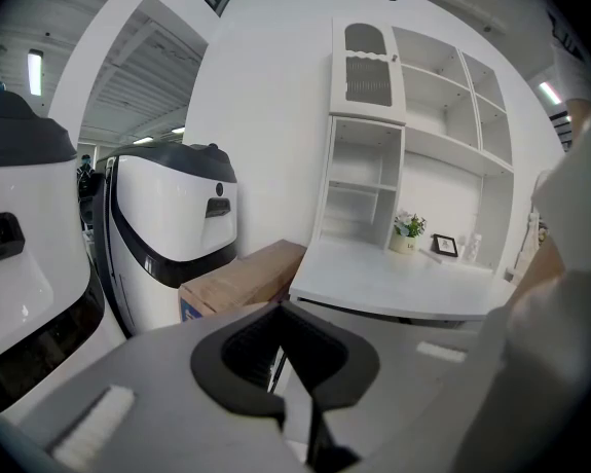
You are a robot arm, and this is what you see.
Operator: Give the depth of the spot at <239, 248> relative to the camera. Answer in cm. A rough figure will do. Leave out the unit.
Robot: 99
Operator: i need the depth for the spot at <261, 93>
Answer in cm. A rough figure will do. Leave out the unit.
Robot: 73
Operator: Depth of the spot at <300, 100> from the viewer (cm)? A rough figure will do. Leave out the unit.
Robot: 69
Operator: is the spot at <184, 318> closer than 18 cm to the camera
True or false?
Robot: False
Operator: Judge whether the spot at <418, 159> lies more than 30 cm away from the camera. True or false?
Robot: True
